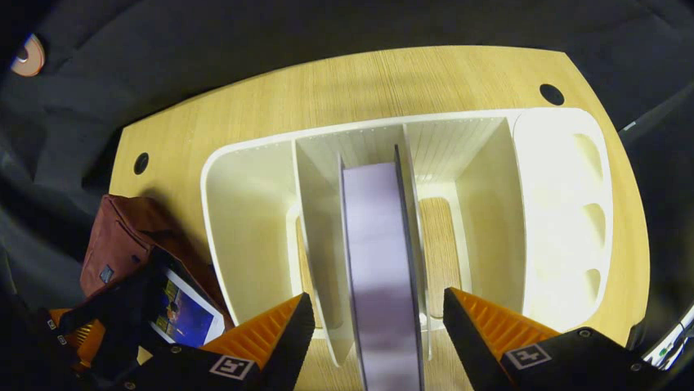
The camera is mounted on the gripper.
> farther from camera: point <460, 302> than point <560, 95>?
no
> From the camera's point of view, is point <191, 222> more than 72 centimetres away?
no
> depth from camera for point <324, 375>
Tell me briefly.
In this image, the depth of point <324, 375> is roughly 28.6 centimetres.
> Estimate depth: point <411, 307>. Tell me briefly.
In this image, the depth of point <411, 307> is roughly 11.0 centimetres.
> distance point <176, 124> and point <191, 222>
Tell me briefly.
Between point <176, 124> and point <191, 222>, the distance is 24.5 centimetres.
